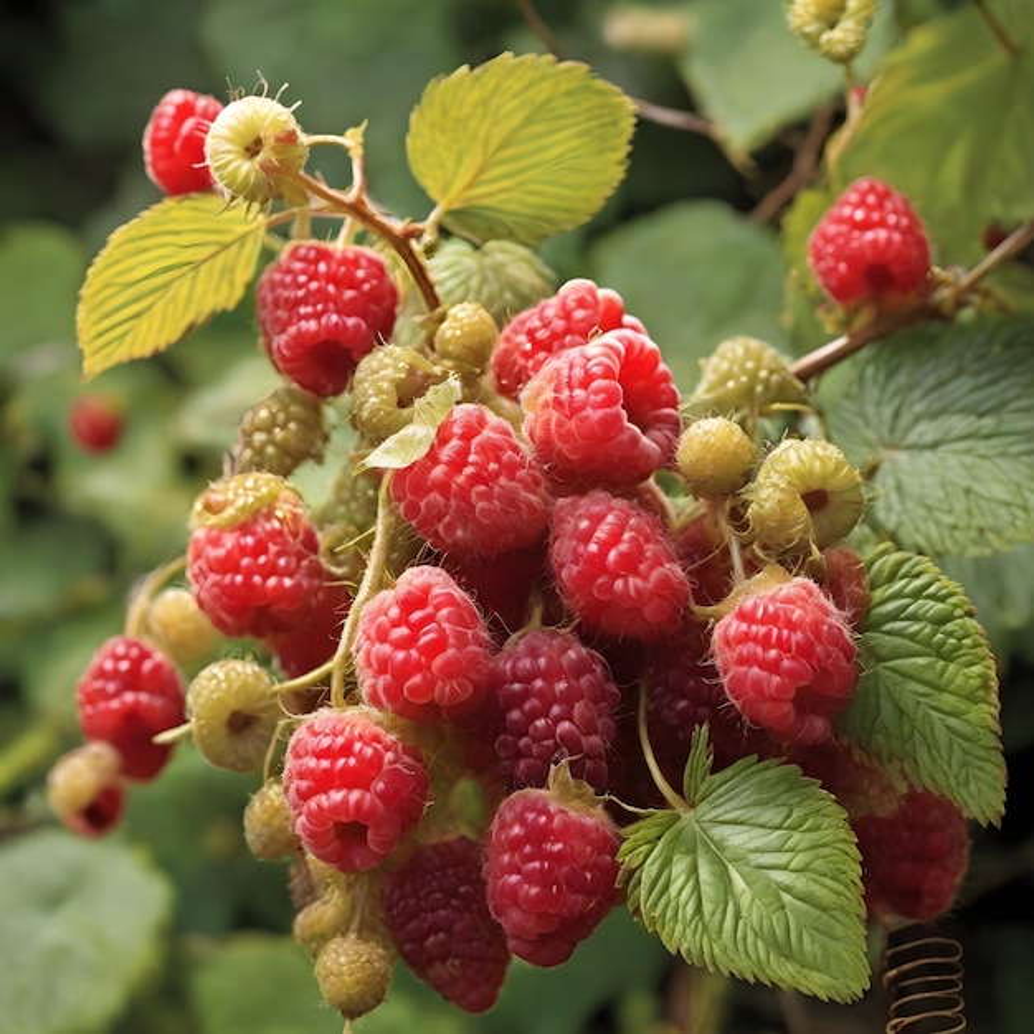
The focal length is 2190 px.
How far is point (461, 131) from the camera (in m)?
0.340
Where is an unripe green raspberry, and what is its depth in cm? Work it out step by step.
Location: (491, 276)
Edge pixels: (428, 266), (555, 286)
Apparent span = sqrt((555 - 428)**2 + (286 - 266)**2) = 129 px
Real span ~ 2.1 cm
Depth = focal length * real span / apparent span = 2190 * 2.1 / 129 = 35.7 cm
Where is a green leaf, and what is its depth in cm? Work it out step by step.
Location: (927, 687)
Edge pixels: (887, 549), (970, 816)
Apparent span = sqrt((970 - 887)**2 + (816 - 549)**2) = 280 px
Real span ~ 3.9 cm
Depth = focal length * real span / apparent span = 2190 * 3.9 / 280 = 30.5 cm
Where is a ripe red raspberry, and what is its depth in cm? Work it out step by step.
Location: (448, 922)
Edge pixels: (422, 844), (478, 1011)
Apparent span = sqrt((478 - 422)**2 + (1011 - 844)**2) = 176 px
Real span ~ 2.5 cm
Depth = focal length * real span / apparent span = 2190 * 2.5 / 176 = 31.1 cm
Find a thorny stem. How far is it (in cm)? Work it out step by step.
Location: (364, 592)
Edge pixels: (332, 706), (390, 471)
Apparent span = sqrt((390 - 332)**2 + (706 - 471)**2) = 242 px
Real span ~ 3.4 cm
Depth = focal length * real span / apparent span = 2190 * 3.4 / 242 = 30.8 cm
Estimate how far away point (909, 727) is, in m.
0.301
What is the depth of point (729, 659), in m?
0.292
